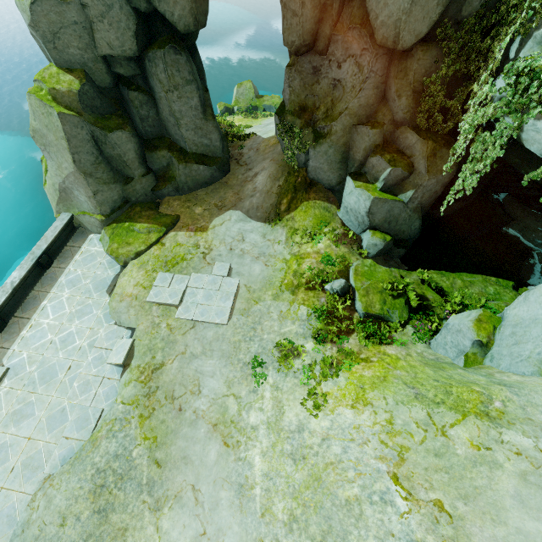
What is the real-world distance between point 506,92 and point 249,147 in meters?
14.2

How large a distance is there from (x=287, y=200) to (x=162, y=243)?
281 inches

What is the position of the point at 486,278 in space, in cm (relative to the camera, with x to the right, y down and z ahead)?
(1008, 34, 1267)

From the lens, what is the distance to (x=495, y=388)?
19.2 ft

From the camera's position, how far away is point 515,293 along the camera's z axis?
12109mm

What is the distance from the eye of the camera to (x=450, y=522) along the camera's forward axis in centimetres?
509

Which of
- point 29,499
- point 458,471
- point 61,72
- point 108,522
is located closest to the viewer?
point 458,471

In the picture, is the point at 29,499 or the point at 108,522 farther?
the point at 29,499

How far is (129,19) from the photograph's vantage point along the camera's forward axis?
11.8 metres

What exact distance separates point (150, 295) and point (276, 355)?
652 cm

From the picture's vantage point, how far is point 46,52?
12539 mm

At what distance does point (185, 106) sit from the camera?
14.6 meters

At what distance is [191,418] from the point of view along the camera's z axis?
9.90 metres

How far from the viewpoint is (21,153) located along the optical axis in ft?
142

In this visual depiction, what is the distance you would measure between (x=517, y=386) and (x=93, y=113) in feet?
63.6

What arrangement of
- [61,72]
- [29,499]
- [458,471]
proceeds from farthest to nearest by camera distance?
[61,72], [29,499], [458,471]

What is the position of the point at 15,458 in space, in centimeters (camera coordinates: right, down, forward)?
(-937, 688, 995)

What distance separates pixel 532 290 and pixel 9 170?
58.0 meters

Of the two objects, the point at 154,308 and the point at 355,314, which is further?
the point at 154,308

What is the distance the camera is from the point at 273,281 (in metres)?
12.9

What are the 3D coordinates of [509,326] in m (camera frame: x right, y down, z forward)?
(6.45, 1.50, 7.33)

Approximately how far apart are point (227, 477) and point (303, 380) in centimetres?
377

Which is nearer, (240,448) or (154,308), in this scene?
(240,448)
